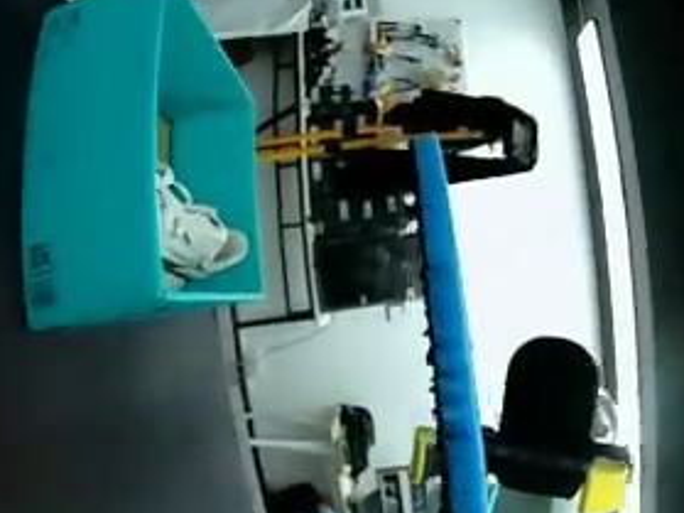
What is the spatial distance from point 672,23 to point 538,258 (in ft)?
6.62

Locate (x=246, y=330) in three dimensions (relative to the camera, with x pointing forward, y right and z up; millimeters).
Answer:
(3209, -607, -434)

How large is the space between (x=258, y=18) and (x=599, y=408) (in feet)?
9.30

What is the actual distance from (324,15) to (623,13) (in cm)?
196.2

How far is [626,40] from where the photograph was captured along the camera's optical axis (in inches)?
114.85

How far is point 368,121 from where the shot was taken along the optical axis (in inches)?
110.77

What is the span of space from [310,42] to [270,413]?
2.26 meters

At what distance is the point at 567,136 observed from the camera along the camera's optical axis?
3.27 metres

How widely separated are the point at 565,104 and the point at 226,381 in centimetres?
320.2

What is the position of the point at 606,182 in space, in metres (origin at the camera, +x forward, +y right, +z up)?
(2.922, 1.597, 0.522)

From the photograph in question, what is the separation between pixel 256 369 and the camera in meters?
3.19

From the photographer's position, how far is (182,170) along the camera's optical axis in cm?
75.7

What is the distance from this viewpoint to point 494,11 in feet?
11.08

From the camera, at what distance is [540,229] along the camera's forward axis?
3.19 metres

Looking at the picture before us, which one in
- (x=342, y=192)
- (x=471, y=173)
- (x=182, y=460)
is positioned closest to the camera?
(x=182, y=460)

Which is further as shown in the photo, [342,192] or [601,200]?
[601,200]

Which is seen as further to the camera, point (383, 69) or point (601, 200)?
point (383, 69)

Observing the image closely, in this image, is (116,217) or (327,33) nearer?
(116,217)

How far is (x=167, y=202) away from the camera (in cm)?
53.0

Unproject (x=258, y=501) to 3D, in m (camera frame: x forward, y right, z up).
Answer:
(0.957, -0.189, -0.475)

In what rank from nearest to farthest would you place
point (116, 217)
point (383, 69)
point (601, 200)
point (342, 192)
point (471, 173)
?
point (116, 217), point (471, 173), point (342, 192), point (601, 200), point (383, 69)

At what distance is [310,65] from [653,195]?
2241mm

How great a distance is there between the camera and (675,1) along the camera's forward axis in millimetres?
2840
